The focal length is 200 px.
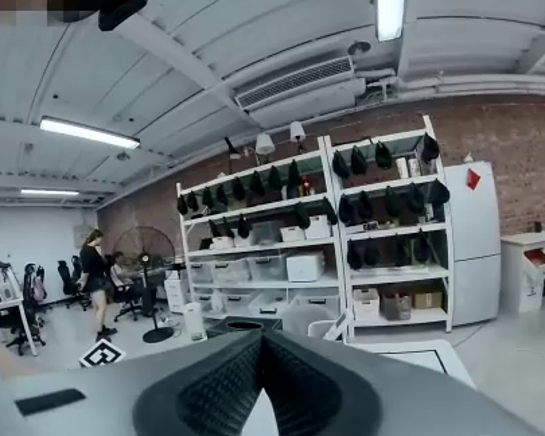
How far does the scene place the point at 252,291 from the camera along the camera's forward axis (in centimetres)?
252.8

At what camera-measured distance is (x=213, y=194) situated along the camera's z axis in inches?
106.91

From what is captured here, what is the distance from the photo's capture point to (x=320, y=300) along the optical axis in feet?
6.554

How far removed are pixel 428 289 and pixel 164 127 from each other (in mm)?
4242

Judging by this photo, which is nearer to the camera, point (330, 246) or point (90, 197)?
point (330, 246)

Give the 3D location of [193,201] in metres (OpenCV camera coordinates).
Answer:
(-1.112, -0.247, 2.740)

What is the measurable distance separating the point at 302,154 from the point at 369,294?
1.707 meters

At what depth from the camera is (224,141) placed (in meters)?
3.355

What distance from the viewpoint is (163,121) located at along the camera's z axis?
2.721 m

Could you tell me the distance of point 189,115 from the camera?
2733 millimetres

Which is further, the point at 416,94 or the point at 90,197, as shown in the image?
the point at 90,197

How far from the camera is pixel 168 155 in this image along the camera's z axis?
3.900 meters

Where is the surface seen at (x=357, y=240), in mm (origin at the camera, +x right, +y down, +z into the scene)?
(838, 211, 1926)

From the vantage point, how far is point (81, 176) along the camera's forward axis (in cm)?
366.6

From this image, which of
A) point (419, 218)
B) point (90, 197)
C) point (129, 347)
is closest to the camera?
point (419, 218)

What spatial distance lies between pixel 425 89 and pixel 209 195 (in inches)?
120.09

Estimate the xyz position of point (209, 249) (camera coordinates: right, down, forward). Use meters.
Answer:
(-0.897, 0.443, 2.774)

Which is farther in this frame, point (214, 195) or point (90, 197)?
point (90, 197)

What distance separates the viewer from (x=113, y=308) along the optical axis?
355.3cm

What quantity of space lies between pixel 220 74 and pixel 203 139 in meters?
1.608

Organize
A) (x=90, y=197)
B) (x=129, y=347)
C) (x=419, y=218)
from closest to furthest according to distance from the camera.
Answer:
(x=419, y=218) < (x=129, y=347) < (x=90, y=197)

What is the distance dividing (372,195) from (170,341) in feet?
10.186

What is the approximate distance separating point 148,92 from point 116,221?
14.481ft
